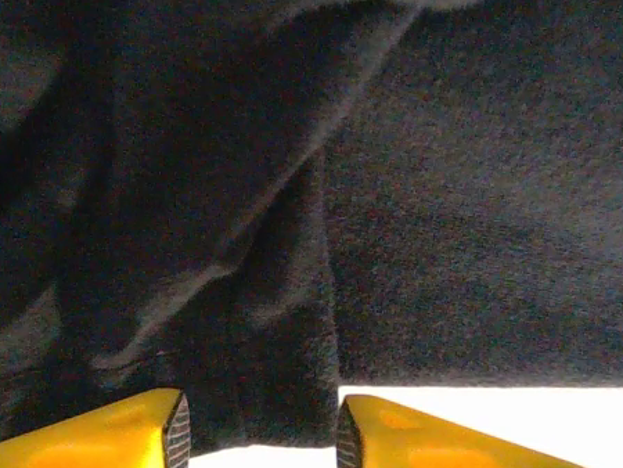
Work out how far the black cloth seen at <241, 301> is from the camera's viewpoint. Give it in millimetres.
93 millimetres.

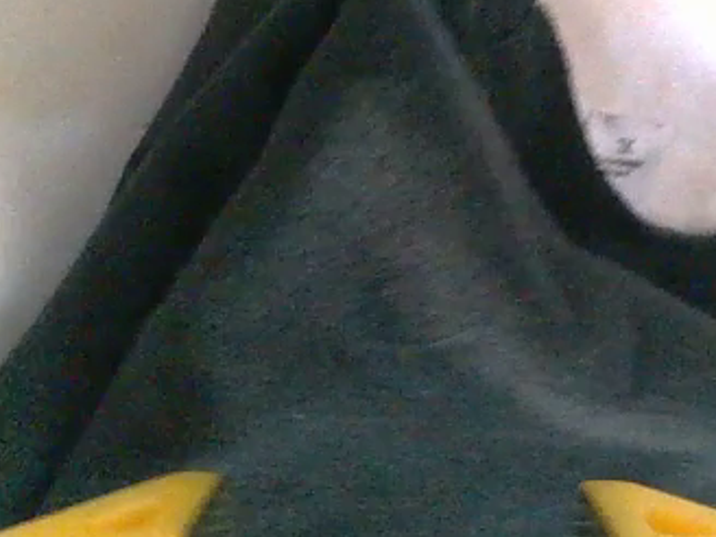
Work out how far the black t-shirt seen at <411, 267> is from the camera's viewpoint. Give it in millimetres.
120 millimetres.

